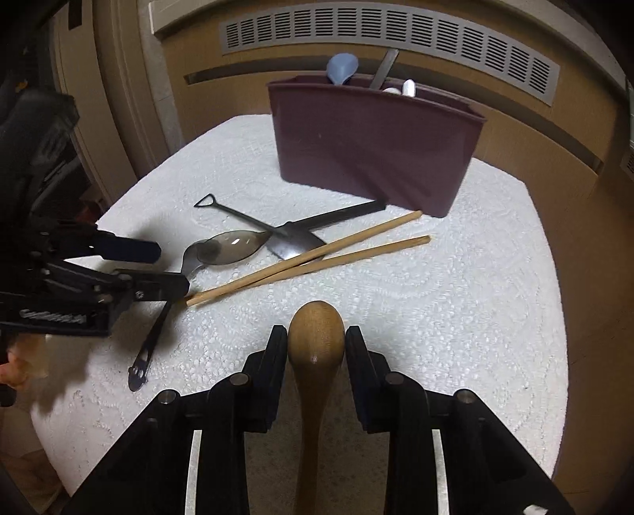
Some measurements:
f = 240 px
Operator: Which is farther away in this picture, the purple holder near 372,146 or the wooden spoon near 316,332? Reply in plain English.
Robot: Farther: the purple holder
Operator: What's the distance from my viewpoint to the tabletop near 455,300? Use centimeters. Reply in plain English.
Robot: Somewhere near 15.3 cm.
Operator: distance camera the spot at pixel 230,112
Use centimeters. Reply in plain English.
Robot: It's 43.3 cm away.
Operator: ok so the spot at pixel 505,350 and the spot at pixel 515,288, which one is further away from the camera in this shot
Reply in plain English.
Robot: The farther one is the spot at pixel 515,288.
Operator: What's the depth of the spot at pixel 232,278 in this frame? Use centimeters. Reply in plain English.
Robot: That's 17.0 cm.
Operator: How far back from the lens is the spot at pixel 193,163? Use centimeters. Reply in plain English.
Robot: 28.9 cm, roughly.
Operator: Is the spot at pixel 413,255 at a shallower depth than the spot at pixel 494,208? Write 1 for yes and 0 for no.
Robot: 1
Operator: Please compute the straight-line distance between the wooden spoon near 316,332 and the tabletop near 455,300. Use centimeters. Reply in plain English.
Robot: Around 10.8 cm.
